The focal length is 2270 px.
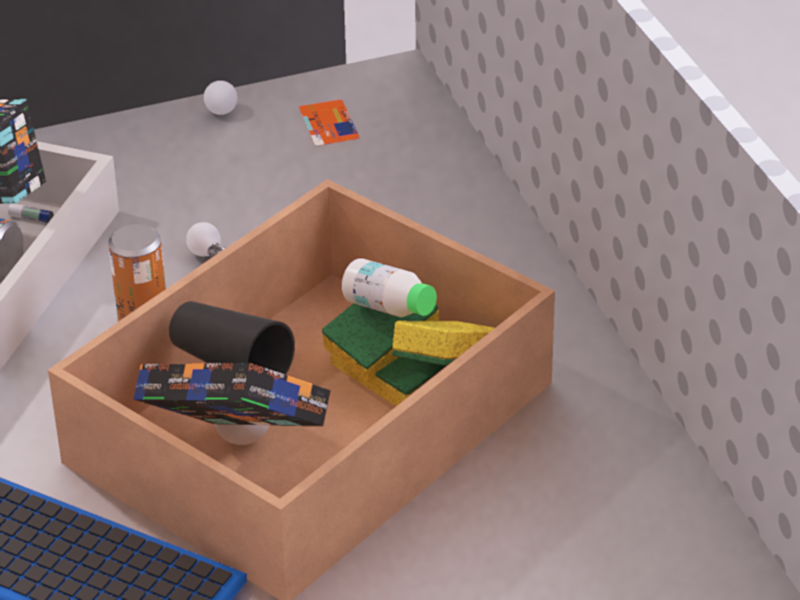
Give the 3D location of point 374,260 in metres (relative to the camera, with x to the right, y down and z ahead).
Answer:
(-0.027, -0.042, 2.389)

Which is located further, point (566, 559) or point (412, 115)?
point (412, 115)

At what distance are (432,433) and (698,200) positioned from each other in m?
0.335

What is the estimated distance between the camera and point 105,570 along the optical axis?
2.088 m

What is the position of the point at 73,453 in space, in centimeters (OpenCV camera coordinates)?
(-31.7, 14.9, 220.1)

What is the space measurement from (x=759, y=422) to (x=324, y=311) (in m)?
0.533

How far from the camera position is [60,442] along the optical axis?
7.243 ft

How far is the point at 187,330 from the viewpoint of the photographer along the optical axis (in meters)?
2.208

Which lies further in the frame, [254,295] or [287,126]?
[287,126]

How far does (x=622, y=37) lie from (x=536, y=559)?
50.5 cm

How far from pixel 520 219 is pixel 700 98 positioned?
52.1 cm

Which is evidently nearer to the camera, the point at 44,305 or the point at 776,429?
the point at 776,429

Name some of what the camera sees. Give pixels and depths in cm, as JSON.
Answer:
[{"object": "sponge", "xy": [435, 340], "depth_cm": 220.2}, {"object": "battery", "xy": [30, 213], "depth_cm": 252.7}]

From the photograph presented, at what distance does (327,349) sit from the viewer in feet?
7.563

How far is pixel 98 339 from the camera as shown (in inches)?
86.12

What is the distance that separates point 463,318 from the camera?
2.338 meters

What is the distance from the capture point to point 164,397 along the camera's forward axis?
211.5cm

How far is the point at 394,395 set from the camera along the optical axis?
2272 mm
